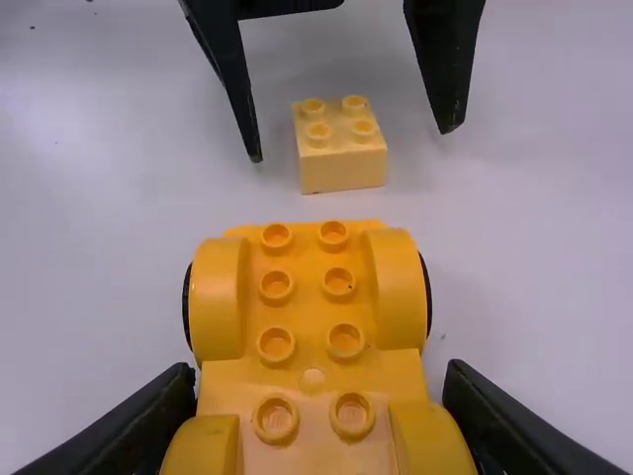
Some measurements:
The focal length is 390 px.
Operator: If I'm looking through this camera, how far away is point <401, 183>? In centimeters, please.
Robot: 15.5 cm
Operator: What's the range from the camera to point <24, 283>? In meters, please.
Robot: 0.128 m
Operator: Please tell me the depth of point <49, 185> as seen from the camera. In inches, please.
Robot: 6.2 in
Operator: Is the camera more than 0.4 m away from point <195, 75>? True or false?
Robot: false
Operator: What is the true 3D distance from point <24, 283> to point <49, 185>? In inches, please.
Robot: 1.9 in
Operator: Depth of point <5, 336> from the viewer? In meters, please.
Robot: 0.117 m
